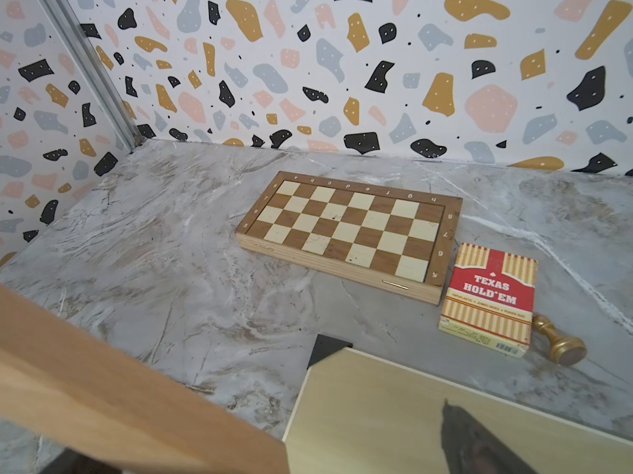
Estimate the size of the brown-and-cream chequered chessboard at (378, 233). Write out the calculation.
Actual size ~ 23.6 cm
Opposite edges: (255, 203), (452, 252)
Size in pixels = sqrt((452 - 255)**2 + (252 - 203)**2) = 203 px
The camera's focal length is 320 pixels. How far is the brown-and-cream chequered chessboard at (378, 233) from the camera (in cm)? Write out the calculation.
Distance = focal length * actual size / size in pixels = 320 * 23.6 / 203 = 37.2 cm
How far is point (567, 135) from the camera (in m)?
0.39
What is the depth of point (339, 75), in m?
0.46
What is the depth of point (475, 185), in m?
0.41
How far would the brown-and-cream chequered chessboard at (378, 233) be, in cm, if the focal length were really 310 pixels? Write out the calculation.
Distance = focal length * actual size / size in pixels = 310 * 23.6 / 203 = 36.0 cm
